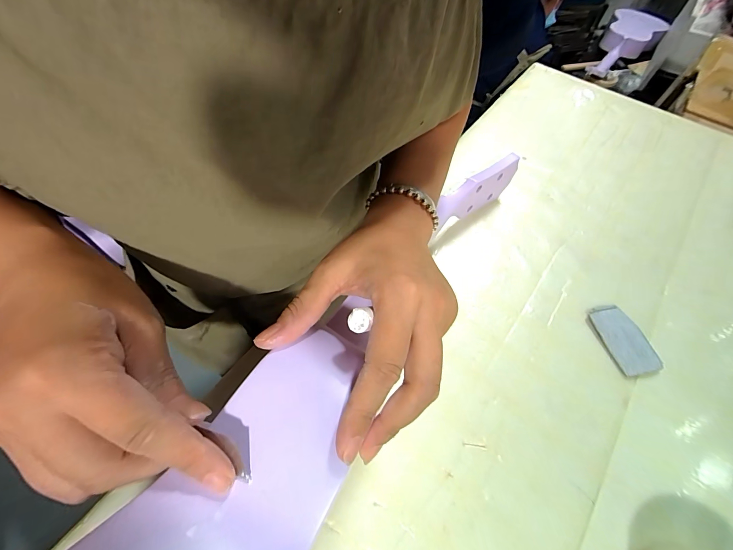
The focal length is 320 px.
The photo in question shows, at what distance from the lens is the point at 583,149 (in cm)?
51.2

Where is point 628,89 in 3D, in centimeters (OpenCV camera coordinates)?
(96.8, -68.9, 117.2)

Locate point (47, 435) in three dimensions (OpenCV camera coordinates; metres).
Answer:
(-0.120, 0.061, 0.120)

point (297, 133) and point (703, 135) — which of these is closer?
point (297, 133)

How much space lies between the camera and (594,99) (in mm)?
562

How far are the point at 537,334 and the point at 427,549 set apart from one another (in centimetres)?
22.4

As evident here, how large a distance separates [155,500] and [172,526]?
1.3cm

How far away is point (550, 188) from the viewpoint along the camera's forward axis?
455 mm

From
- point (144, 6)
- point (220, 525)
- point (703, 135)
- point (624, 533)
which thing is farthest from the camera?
point (703, 135)

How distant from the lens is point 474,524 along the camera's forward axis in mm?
258

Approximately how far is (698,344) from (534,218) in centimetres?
30.7

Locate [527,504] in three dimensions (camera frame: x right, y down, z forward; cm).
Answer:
(13.6, 19.4, 26.8)

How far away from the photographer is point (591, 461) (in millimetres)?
280

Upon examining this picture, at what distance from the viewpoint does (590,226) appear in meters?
0.42

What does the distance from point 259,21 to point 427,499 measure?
1.075 ft

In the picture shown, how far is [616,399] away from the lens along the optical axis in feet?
1.00

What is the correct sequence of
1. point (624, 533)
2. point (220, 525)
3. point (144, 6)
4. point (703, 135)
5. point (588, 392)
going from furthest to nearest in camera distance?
point (703, 135), point (588, 392), point (624, 533), point (220, 525), point (144, 6)

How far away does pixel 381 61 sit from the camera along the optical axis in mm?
130

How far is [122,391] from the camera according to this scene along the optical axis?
123 millimetres

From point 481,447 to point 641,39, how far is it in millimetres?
1763

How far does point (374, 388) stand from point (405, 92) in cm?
13.5

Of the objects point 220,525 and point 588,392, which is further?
point 588,392

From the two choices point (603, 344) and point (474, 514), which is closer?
point (474, 514)
